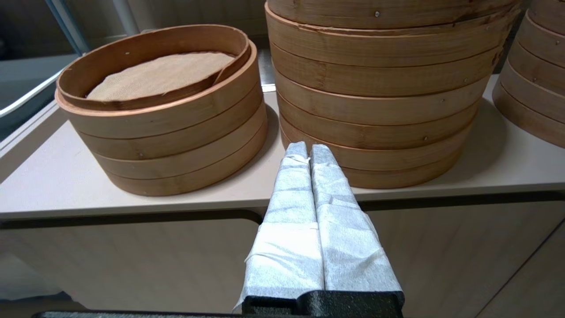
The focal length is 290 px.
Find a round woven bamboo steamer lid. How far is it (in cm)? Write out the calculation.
Position in the image: (352, 13)
Opposite edges: (276, 14), (487, 14)
Apparent size = 487 - 276 = 211 px
Real size ≈ 18.7 cm
Depth = focal length * real size / apparent size = 290 * 18.7 / 211 = 25.7 cm
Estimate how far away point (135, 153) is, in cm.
36.2
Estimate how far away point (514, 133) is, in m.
0.41
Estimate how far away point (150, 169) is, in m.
0.38
